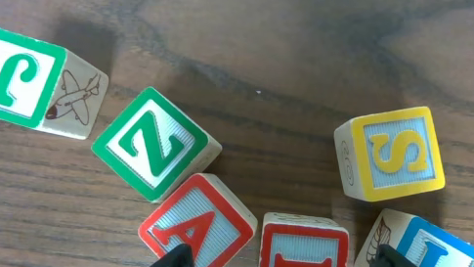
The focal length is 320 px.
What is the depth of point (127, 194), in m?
0.135
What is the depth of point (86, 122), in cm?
13.1
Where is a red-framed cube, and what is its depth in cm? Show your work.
Location: (203, 218)
Edges: (169, 198), (230, 259)
Size in the image = sqrt((230 - 169)^2 + (259 - 198)^2) = 86 px
Physical size ≈ 2.9 cm
Distance = focal length * physical size / size in the image = 320 * 2.9 / 86 = 10.8 cm
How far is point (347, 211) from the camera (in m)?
0.138
